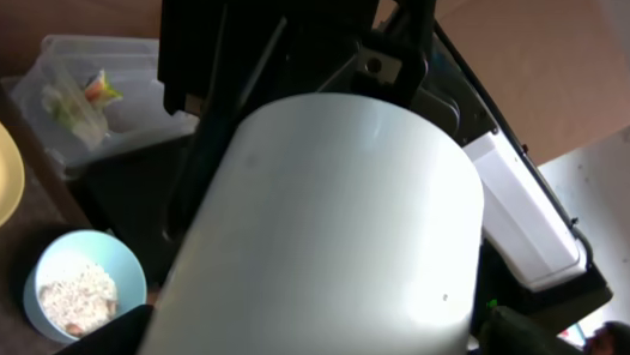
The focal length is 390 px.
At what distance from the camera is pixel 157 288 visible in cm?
51.2

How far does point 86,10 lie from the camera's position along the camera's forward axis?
25.03 inches

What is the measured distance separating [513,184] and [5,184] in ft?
1.59

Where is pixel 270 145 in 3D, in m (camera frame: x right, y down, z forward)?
(-0.010, -0.007, 0.086)

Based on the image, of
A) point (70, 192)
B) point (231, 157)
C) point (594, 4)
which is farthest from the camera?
point (594, 4)

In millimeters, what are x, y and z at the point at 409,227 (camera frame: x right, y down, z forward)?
(18, 10, 75)

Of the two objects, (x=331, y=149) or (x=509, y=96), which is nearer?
(x=331, y=149)

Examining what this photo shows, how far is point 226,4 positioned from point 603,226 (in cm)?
359.4

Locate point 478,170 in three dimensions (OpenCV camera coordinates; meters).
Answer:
(0.109, -0.004, 0.259)

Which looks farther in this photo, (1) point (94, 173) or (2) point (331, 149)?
(1) point (94, 173)

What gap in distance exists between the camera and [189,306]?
69 mm

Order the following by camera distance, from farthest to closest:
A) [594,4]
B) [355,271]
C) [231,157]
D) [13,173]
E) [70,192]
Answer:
[594,4], [70,192], [13,173], [231,157], [355,271]

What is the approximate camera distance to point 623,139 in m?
2.81

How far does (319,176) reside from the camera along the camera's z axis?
0.08 m

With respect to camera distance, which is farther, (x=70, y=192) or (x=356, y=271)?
(x=70, y=192)

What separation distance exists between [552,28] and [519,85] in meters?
0.12

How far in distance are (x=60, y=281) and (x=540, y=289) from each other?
0.47 meters

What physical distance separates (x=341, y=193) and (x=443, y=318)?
0.03m

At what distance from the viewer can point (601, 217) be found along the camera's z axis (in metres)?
2.92

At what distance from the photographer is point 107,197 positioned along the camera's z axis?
1.665ft

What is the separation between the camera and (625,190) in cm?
284.6

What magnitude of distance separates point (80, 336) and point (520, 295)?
0.44 meters

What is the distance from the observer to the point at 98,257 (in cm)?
44.2
